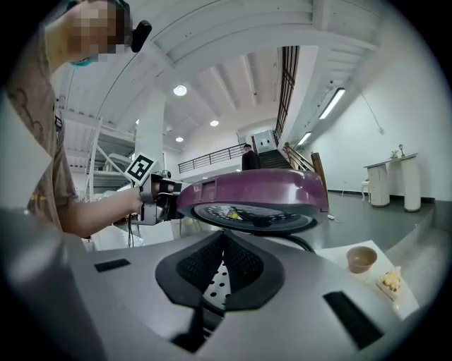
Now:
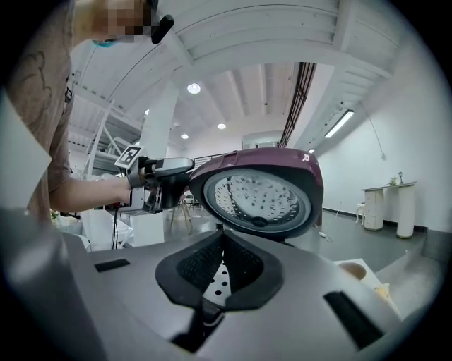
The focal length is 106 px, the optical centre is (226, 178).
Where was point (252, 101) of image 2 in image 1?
[241, 93]
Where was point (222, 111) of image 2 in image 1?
[212, 108]
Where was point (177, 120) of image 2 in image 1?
[169, 124]
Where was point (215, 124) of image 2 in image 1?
[208, 122]
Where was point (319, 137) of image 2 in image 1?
[314, 119]
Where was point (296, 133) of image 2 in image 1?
[291, 119]
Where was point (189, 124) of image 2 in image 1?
[181, 126]
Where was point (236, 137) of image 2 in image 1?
[231, 132]
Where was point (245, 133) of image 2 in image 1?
[239, 126]
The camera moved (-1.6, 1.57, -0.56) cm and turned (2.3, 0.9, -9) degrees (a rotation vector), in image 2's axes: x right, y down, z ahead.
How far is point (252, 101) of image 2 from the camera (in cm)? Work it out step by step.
In image 1: (241, 93)
Lens distortion: too large to triangulate
Depth ~ 565.0 cm
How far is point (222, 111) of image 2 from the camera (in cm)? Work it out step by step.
In image 1: (212, 108)
Lens distortion: too large to triangulate
Depth ~ 637.2 cm
